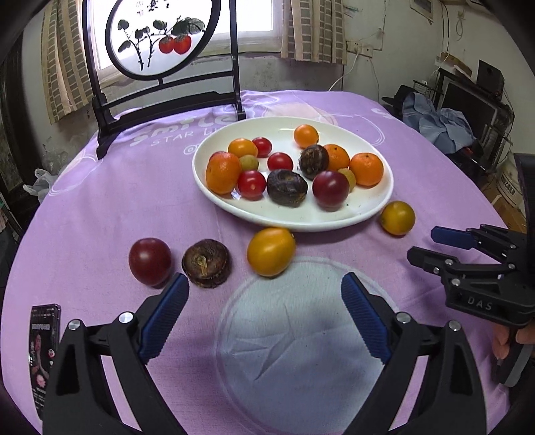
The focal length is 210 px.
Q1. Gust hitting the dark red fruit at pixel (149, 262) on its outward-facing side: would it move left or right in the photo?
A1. right

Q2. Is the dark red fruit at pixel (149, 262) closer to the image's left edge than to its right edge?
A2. yes

